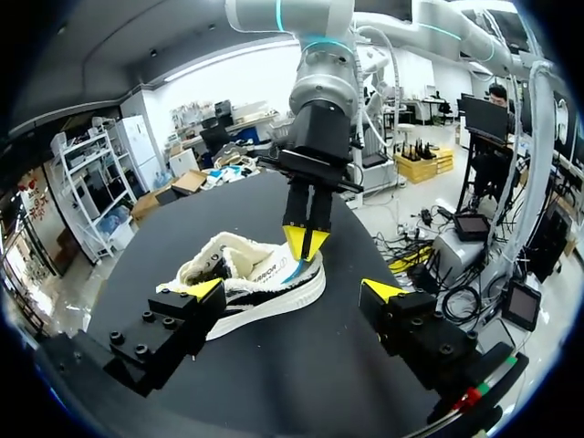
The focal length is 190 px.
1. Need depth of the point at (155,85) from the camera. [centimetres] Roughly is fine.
That's 304 centimetres.
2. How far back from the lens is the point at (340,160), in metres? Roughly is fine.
Somewhere near 0.21 metres.
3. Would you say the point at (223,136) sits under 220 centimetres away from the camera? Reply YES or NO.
NO
